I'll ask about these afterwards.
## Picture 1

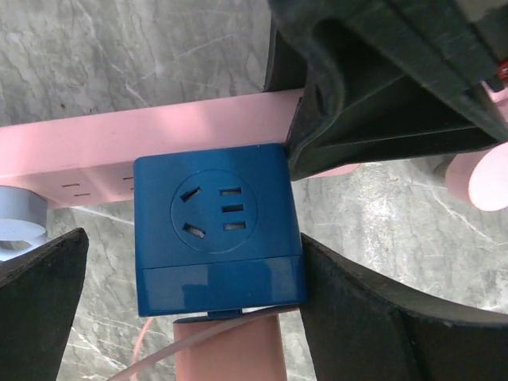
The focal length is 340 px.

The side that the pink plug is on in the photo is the right.
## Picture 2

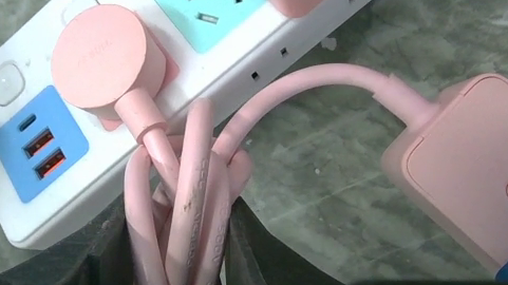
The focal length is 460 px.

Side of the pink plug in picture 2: left.
